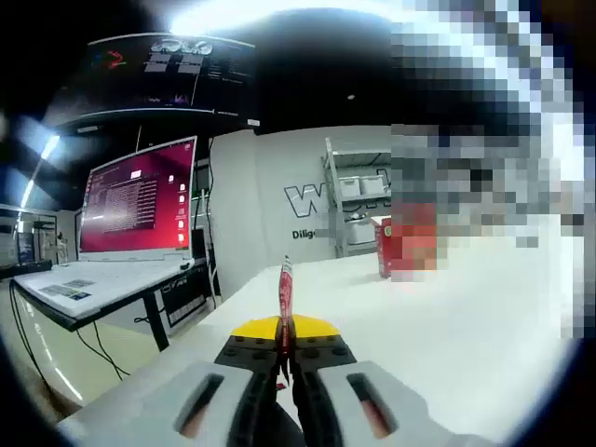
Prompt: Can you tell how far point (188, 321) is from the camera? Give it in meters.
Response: 1.791 m

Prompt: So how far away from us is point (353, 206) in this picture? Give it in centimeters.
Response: 272.8 cm

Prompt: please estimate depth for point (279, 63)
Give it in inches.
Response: 60.7 in

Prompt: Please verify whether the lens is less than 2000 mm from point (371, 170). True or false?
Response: false

